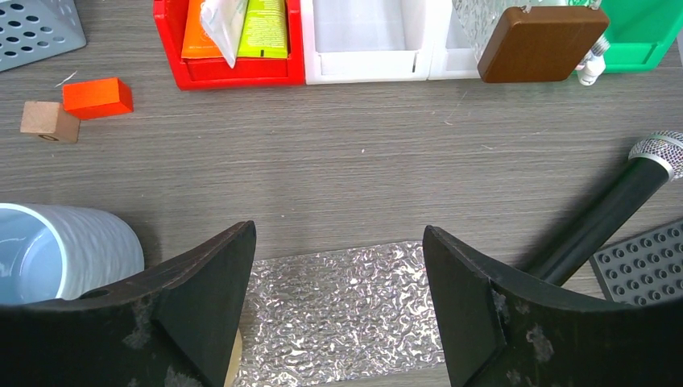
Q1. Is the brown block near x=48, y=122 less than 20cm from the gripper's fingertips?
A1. Nope.

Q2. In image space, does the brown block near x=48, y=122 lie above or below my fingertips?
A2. Above.

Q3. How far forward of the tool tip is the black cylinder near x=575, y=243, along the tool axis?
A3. 3.4in.

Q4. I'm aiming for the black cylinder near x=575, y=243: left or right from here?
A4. Right.

